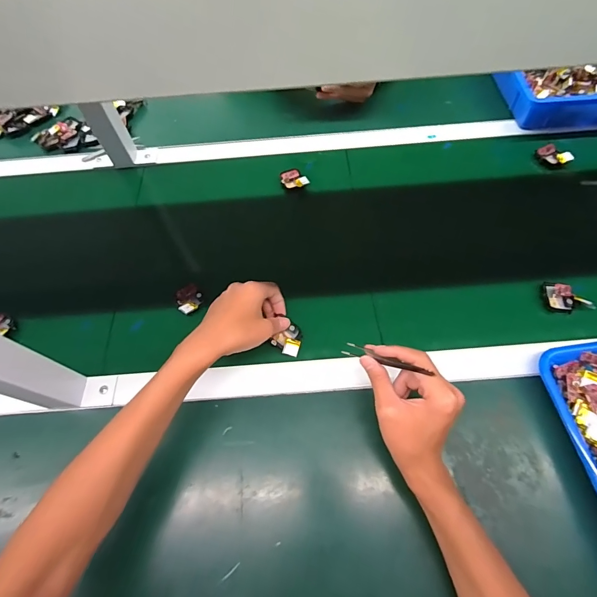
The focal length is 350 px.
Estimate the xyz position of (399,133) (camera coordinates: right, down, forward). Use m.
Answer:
(0.189, -0.310, 0.663)

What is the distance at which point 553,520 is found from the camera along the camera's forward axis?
37.2 centimetres

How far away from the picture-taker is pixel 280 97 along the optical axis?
75.3 cm

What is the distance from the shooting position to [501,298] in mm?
496

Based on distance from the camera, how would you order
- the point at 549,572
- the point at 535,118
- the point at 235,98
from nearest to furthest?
the point at 549,572 → the point at 535,118 → the point at 235,98

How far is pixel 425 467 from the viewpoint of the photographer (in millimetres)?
342

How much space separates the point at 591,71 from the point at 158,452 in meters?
0.97

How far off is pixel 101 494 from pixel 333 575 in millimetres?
243

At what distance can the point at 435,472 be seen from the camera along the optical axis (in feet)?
1.12

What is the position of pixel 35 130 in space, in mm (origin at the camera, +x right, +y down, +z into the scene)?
(-515, -329, 693)

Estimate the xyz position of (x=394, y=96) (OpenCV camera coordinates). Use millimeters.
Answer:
(188, -394, 692)

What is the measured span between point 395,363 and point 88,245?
2.345 feet

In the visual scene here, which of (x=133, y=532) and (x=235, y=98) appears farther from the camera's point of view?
(x=235, y=98)

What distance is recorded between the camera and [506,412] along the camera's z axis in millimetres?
422

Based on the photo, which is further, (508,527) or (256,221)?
(256,221)

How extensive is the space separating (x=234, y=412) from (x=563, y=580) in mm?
378

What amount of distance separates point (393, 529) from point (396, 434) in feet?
0.38

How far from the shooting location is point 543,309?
1.610ft

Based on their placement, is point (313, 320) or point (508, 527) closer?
point (508, 527)

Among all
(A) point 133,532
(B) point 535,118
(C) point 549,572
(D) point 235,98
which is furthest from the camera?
(D) point 235,98

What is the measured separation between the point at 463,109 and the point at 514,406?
1.886 ft

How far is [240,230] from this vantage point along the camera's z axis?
664mm

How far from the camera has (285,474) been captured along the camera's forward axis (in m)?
0.41
